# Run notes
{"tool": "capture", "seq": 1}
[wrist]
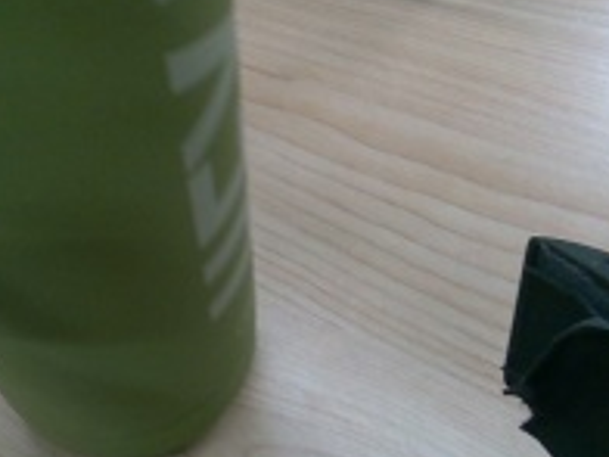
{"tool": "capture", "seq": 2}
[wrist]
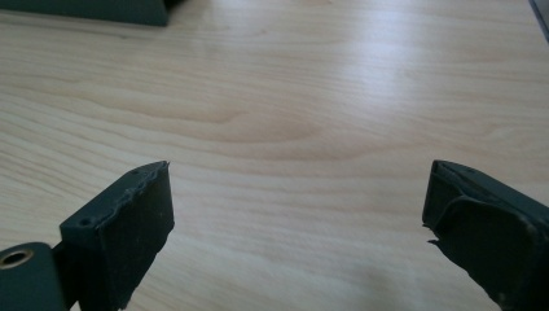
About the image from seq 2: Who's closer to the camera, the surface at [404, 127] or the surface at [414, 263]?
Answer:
surface at [414, 263]
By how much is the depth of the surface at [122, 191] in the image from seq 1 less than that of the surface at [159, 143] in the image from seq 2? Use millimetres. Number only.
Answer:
78
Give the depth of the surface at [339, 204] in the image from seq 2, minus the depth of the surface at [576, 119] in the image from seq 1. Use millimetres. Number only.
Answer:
-103
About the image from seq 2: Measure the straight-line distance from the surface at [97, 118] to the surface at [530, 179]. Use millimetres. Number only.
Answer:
256
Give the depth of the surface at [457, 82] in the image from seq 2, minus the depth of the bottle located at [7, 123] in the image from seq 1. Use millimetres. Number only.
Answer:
108
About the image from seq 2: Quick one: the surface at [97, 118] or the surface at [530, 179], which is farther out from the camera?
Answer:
surface at [97, 118]
